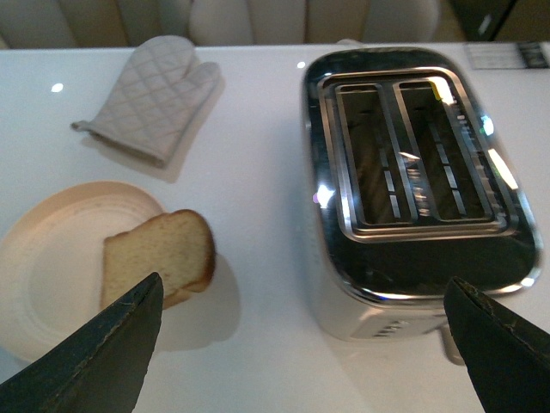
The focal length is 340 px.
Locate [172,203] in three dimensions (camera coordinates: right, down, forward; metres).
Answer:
(-0.142, -0.010, 0.474)

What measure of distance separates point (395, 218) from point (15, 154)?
1.857ft

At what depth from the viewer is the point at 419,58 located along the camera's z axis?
32.2 cm

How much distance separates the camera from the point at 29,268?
1.376 ft

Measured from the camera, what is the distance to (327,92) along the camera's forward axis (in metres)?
0.309

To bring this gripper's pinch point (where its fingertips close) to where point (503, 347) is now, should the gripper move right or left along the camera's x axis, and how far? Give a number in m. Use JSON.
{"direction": "right", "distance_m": 0.044}

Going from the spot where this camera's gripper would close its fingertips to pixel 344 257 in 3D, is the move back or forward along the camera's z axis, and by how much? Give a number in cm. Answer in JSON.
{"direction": "forward", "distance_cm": 12.9}

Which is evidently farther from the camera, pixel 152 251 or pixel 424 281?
pixel 152 251

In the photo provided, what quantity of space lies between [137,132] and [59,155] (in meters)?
0.140

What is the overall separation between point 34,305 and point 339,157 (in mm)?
386

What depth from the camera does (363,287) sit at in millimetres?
221

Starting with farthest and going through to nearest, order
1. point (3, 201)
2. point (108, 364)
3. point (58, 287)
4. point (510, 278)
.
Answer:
point (3, 201)
point (58, 287)
point (510, 278)
point (108, 364)

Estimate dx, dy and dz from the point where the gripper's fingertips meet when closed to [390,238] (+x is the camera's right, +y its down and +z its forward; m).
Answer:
(0.071, -0.003, 0.133)

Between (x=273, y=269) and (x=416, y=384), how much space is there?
19.7cm

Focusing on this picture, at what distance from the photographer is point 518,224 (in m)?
0.235

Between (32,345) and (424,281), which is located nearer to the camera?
(424,281)

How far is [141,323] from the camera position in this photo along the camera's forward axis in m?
0.084

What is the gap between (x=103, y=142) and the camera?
1.737 feet

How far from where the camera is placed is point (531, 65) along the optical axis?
23.31 inches

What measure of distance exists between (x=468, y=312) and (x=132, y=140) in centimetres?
48.2

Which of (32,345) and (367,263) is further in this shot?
(32,345)

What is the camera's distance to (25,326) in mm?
380

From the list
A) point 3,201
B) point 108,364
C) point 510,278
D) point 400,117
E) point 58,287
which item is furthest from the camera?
point 3,201

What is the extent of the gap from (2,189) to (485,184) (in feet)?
1.980

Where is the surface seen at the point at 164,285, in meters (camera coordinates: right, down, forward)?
(-0.114, 0.078, 0.354)

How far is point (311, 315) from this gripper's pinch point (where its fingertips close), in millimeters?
312

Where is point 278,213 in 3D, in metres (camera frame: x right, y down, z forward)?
(0.004, 0.005, 0.462)
